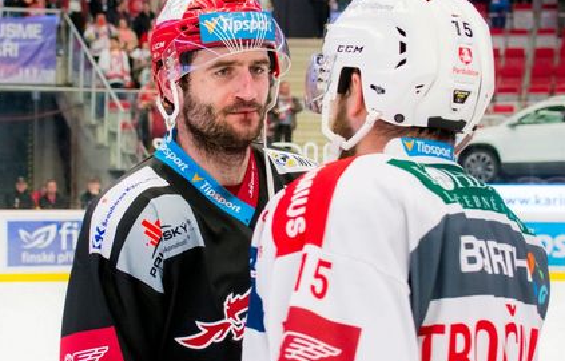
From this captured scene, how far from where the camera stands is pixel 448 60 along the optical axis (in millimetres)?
1326

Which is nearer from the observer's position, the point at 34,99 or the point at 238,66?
the point at 238,66

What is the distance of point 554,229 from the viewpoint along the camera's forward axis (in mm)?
9579

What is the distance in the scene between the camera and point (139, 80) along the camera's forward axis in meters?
11.9

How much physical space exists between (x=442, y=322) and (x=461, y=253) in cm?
8

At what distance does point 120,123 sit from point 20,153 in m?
0.92

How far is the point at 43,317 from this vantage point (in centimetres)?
731

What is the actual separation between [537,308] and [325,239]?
1.12 ft

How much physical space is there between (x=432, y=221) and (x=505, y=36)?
13.2 meters

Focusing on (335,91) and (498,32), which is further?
(498,32)

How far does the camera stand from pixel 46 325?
704 centimetres

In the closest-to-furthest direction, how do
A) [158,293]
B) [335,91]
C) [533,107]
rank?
1. [335,91]
2. [158,293]
3. [533,107]

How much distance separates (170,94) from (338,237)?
0.89 metres

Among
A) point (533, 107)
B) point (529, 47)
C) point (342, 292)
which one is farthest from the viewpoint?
point (529, 47)

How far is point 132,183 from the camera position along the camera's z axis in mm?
1795

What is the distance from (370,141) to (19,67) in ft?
32.8

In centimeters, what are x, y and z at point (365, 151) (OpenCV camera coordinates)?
(10, -3, 135)

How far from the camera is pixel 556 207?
1033 centimetres

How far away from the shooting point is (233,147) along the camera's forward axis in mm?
1888

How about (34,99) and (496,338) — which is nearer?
(496,338)

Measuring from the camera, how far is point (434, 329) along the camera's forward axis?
1.19m

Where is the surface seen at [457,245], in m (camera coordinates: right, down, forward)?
(0.18, 0.07, 1.20)

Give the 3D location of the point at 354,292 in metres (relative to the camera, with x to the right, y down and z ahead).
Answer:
(0.07, 0.11, 1.11)
